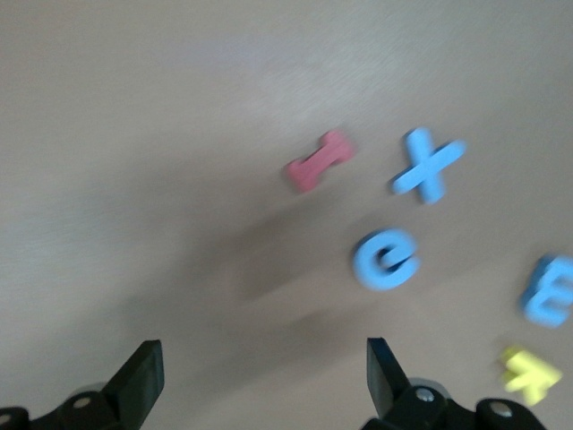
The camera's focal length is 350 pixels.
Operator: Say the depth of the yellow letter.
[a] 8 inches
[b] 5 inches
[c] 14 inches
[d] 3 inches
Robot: [a]
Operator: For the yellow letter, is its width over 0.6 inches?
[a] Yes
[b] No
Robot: [a]
